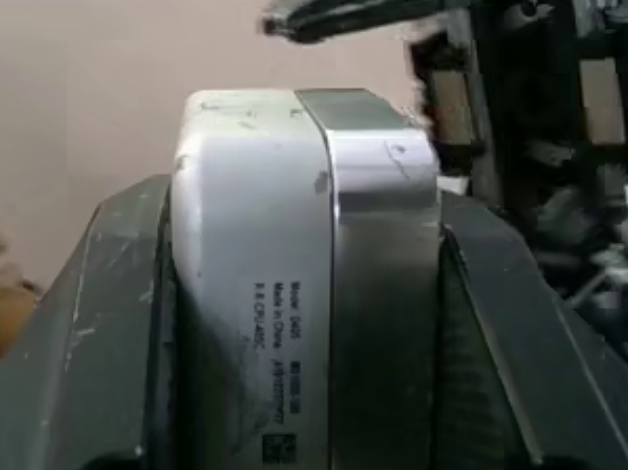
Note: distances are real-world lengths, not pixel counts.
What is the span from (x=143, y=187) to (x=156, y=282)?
0.75 inches

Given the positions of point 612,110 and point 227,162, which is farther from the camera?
point 612,110

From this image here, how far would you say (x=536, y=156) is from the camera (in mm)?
190

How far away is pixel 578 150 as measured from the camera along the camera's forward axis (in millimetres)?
183

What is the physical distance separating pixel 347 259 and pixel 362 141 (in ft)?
0.036

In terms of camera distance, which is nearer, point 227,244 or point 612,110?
point 227,244

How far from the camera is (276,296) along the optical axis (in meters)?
0.073

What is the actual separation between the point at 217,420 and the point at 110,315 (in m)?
0.015

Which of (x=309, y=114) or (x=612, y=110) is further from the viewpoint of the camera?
(x=612, y=110)

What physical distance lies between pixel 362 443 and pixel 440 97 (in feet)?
0.437

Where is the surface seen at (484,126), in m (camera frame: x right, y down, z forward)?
(0.037, -0.024, 0.190)

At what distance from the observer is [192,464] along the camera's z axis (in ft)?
0.248

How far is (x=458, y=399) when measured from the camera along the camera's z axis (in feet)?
0.236

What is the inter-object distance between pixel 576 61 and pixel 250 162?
0.121 m

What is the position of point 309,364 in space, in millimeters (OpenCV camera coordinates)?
(-1, 11, 75)

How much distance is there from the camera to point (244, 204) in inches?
2.86

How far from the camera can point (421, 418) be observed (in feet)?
0.254

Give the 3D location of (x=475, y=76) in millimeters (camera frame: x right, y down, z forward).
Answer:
(35, -35, 186)

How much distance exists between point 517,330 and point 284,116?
3.0cm

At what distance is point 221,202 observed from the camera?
0.238 ft

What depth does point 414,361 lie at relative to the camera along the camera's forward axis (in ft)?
0.250
